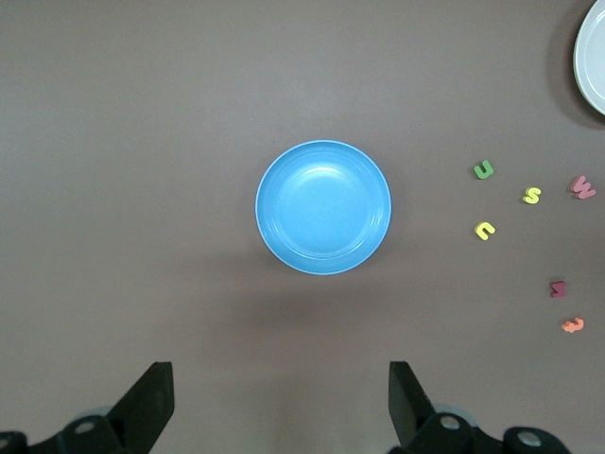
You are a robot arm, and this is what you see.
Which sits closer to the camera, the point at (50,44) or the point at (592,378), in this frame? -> point at (50,44)
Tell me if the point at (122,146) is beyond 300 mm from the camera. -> yes
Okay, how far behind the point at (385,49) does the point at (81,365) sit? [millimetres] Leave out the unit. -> 87
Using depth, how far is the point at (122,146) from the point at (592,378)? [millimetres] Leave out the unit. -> 841
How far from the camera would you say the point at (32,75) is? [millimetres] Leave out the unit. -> 526
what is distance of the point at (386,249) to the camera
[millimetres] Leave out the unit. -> 569
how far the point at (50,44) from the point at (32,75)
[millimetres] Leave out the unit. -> 51
